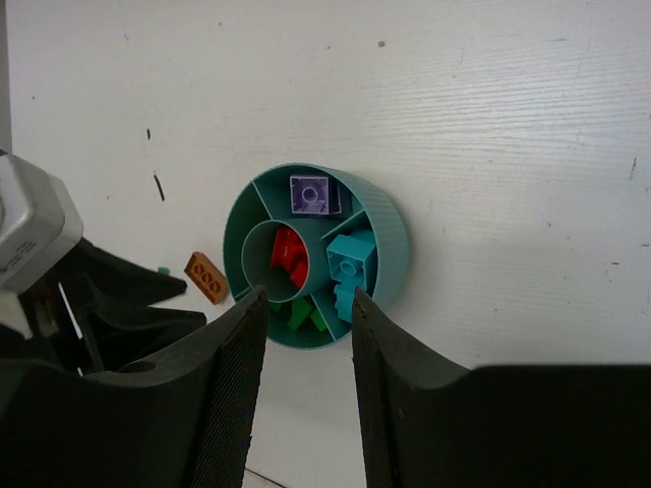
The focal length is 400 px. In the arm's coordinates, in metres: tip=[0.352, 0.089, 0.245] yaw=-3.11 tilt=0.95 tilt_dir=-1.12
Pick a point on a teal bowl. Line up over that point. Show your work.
Teal bowl: pixel (272, 200)
Where the gripper would land: (448, 257)
Gap right in the picture ≈ -0.127 m
Gap up in the picture ≈ 0.047 m
Picture right, in the arm's axes = (cos(yaw), sin(yaw)) = (cos(-3.11), sin(-3.11)) = (-1.000, -0.032)
Picture up, in the arm's axes = (-sin(yaw), cos(yaw)) = (0.032, -1.000)
Move = gap right * picture right + gap up * picture up = -0.127 * (-1.000, -0.032) + 0.047 * (0.032, -1.000) = (0.129, -0.043) m
Goal = tip + move = (0.352, 0.089) + (0.129, -0.043) = (0.481, 0.046) m
Distance to move = sqrt(0.129^2 + (-0.043)^2) = 0.136 m
Already lined up (within 0.02 m)? 0.136 >= 0.02, so no
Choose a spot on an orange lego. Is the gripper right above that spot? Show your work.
Orange lego: pixel (201, 271)
Where the gripper would land: (448, 257)
Gap right in the picture ≈ -0.292 m
Gap up in the picture ≈ -0.030 m
Picture right, in the arm's axes = (cos(yaw), sin(yaw)) = (cos(-3.11), sin(-3.11)) = (-1.000, -0.032)
Picture up, in the arm's axes = (-sin(yaw), cos(yaw)) = (0.032, -1.000)
Move = gap right * picture right + gap up * picture up = -0.292 * (-1.000, -0.032) + (-0.030) * (0.032, -1.000) = (0.291, 0.039) m
Goal = tip + move = (0.352, 0.089) + (0.291, 0.039) = (0.643, 0.128) m
Distance to move = sqrt(0.291^2 + 0.039^2) = 0.294 m
Lined up (within 0.02 m)? 0.294 >= 0.02, so no
